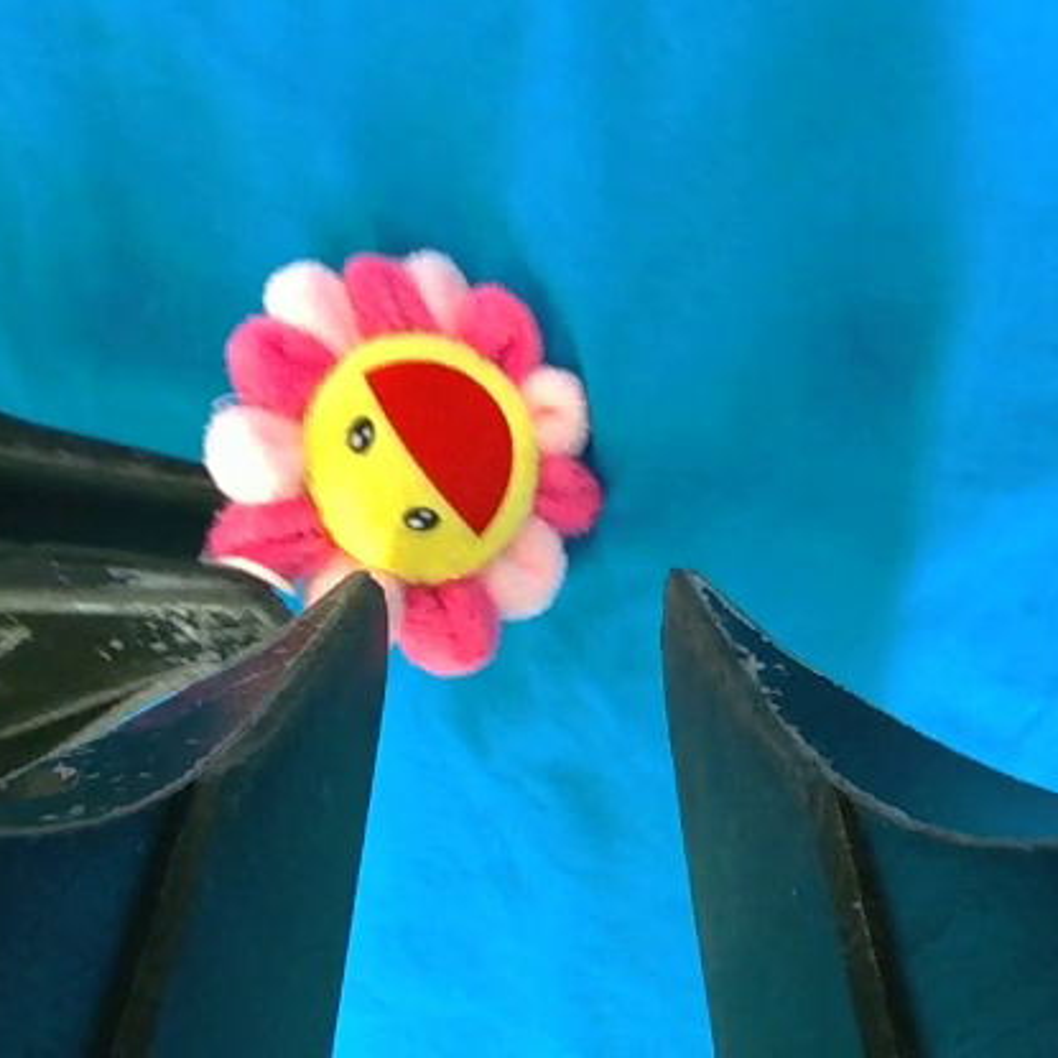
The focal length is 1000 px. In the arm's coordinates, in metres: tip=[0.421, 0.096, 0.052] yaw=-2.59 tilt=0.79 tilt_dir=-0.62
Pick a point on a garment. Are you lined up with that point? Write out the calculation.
Garment: pixel (913, 179)
Going straight down, the gripper lands at: (565, 558)
Gap right in the picture ≈ 0.050 m
Gap up in the picture ≈ 0.061 m
Picture right, in the arm's axes = (cos(yaw), sin(yaw)) = (cos(-2.59), sin(-2.59)) = (-0.852, -0.524)
Picture up, in the arm's axes = (-sin(yaw), cos(yaw)) = (0.524, -0.852)
Move = gap right × picture right + gap up × picture up = 0.050 × (-0.852, -0.524) + 0.061 × (0.524, -0.852) = (-0.011, -0.078) m
New position = tip + move = (0.421, 0.096) + (-0.011, -0.078) = (0.410, 0.018) m
Length of the move = √((-0.011)² + (-0.078)²) = 0.079 m
Lined up (within 0.02 m)? 0.079 ≥ 0.02, so no
